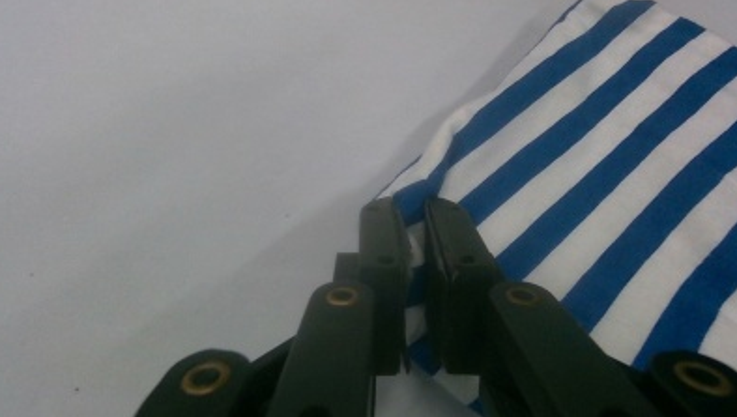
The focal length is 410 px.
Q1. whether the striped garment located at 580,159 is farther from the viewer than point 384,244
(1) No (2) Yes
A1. (2)

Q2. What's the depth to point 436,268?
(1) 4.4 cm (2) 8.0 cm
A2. (2)

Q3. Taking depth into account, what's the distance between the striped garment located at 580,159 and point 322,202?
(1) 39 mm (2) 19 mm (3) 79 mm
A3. (3)

